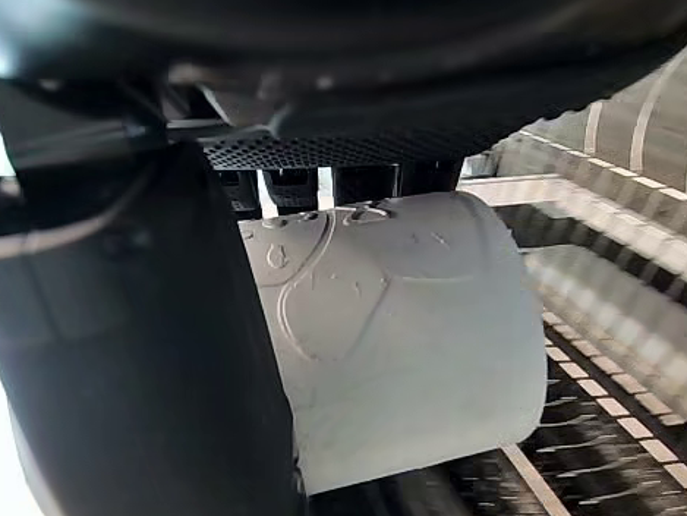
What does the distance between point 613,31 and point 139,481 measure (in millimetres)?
72

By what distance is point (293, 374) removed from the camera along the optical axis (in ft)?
0.26

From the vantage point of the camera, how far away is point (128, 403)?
0.05m

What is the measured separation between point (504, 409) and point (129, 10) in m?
0.09

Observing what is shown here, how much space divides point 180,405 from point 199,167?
0.03 meters

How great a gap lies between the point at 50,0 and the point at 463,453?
0.324ft

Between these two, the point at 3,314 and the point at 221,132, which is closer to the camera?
the point at 3,314

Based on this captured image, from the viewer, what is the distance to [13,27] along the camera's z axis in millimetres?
41

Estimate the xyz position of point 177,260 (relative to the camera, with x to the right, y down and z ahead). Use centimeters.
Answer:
(-1.8, 0.0, 4.8)

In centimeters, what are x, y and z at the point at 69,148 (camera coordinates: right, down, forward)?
(-2.9, -1.1, 4.6)

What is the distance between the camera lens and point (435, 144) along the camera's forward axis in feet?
0.26

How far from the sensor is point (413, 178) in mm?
110

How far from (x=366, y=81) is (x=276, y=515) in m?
0.06

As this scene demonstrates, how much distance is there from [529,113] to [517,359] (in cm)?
5.1

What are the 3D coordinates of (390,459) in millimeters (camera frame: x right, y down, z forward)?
(9, 40, 85)

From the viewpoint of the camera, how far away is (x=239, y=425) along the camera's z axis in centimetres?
5.5

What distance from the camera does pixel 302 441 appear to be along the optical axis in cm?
7.7

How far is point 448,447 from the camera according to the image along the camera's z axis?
90 mm

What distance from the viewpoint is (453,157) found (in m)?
0.09
